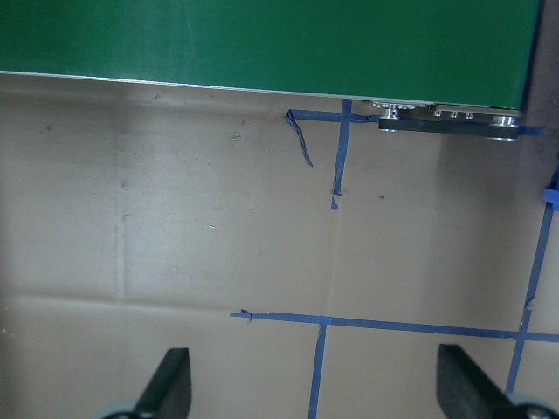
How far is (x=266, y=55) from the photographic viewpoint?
36.3 centimetres

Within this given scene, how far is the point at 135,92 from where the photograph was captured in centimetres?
44.3

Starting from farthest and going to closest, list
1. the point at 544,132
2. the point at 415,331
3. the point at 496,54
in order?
1. the point at 415,331
2. the point at 544,132
3. the point at 496,54

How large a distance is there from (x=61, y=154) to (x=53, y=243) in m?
0.109

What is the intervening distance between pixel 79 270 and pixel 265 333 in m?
0.236

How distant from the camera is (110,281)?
49.0 centimetres

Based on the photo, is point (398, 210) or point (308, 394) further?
point (308, 394)

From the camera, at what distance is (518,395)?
1.651 ft

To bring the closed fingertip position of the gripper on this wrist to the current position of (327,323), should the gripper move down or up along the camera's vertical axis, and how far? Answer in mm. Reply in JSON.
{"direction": "down", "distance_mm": 80}

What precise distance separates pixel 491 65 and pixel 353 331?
12.65 inches

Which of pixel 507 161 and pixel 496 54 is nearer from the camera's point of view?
pixel 496 54

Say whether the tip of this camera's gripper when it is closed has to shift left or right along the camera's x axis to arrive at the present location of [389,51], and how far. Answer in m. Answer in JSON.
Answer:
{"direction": "right", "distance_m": 0.084}

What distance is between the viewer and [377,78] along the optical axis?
1.191 ft

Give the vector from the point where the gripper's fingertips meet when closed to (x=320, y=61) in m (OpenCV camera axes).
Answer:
(0.024, -0.190, 0.203)

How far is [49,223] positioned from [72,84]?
0.163 metres

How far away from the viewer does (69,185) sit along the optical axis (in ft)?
1.532

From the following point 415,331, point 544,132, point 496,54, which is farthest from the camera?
point 415,331

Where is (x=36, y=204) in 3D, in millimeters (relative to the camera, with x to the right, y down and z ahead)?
(-286, -6, 473)

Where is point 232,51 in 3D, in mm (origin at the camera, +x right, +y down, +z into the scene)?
(-43, -142, 363)

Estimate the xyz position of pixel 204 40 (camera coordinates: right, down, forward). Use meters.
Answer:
(-0.068, -0.151, 0.363)

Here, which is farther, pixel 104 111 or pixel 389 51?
pixel 104 111

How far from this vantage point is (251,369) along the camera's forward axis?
1.667ft

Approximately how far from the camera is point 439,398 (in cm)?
14.3

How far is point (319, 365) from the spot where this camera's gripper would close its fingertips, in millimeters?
370

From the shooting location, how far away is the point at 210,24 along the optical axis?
0.360 meters

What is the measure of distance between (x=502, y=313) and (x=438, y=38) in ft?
1.069

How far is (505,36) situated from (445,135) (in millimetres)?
114
